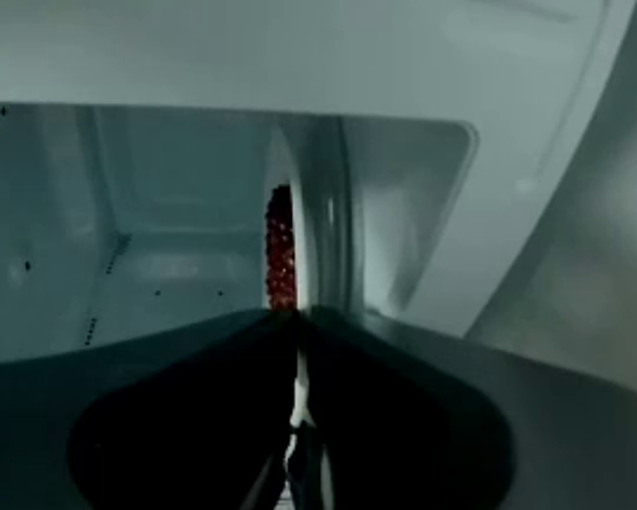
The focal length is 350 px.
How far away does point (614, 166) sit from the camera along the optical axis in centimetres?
6.7

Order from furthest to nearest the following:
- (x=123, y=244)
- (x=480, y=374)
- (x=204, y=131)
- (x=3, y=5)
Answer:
1. (x=123, y=244)
2. (x=204, y=131)
3. (x=480, y=374)
4. (x=3, y=5)

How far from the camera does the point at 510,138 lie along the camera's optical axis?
58 millimetres

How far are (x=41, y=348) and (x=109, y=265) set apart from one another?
0.14 metres

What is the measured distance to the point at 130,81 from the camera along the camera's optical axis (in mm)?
40

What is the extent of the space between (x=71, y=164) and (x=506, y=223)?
33.2 cm

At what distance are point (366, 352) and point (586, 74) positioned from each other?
0.07 metres

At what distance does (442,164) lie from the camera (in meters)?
0.08

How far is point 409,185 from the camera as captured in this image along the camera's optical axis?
3.71 inches

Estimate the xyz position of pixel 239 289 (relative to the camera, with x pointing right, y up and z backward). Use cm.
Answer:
(-8.4, -3.8, -38.9)

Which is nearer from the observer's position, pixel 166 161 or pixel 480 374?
pixel 480 374

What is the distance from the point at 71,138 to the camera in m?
0.26

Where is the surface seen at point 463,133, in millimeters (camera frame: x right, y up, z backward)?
(27, 21, -61)

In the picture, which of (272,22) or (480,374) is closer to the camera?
(272,22)

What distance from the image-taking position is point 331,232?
11.5cm

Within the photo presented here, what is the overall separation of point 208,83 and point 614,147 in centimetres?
8.6

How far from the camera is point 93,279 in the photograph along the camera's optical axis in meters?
0.34

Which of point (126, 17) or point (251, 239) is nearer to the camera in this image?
point (126, 17)

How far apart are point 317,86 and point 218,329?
0.225ft

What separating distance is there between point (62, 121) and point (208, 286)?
219mm

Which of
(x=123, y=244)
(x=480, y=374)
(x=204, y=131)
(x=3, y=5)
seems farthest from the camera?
(x=123, y=244)

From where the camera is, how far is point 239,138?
0.32 metres

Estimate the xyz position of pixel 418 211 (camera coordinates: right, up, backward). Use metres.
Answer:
(0.027, 0.011, -0.096)
